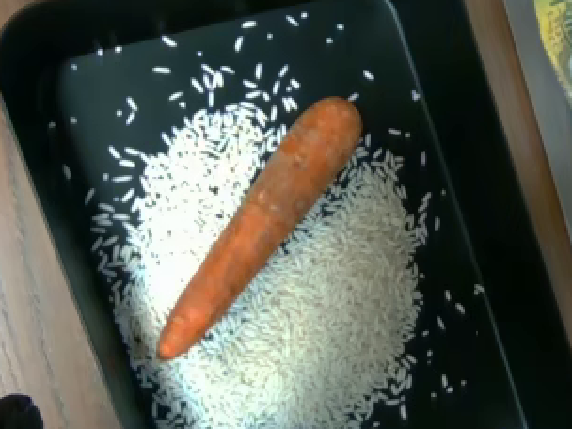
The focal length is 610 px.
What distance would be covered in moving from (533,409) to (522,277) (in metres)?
0.071

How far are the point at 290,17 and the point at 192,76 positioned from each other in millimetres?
53

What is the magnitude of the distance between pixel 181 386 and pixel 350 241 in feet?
0.317

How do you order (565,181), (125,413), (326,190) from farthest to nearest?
1. (565,181)
2. (326,190)
3. (125,413)

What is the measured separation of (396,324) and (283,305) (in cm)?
5.6

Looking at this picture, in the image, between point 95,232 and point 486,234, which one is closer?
point 95,232

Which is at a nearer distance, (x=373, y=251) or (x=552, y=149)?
(x=373, y=251)

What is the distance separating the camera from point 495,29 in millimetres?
311

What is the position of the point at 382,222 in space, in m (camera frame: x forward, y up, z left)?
(0.286, -0.004, -0.046)

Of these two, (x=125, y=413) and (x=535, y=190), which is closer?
(x=125, y=413)

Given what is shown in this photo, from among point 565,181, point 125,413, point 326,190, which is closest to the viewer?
point 125,413

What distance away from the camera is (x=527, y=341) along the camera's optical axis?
0.942ft

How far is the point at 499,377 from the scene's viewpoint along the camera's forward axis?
30.1 cm

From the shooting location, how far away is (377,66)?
289 mm

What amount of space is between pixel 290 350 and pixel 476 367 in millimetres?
98

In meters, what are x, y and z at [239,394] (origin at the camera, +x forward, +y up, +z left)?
(0.265, -0.077, 0.019)

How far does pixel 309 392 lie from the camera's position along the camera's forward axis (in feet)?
0.896

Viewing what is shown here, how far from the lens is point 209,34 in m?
0.268

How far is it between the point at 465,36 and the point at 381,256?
10.6 cm

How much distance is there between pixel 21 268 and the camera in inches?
9.77

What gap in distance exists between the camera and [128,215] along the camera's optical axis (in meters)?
0.256

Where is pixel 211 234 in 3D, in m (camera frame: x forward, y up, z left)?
(0.264, -0.008, 0.031)

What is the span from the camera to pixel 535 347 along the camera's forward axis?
0.931 ft
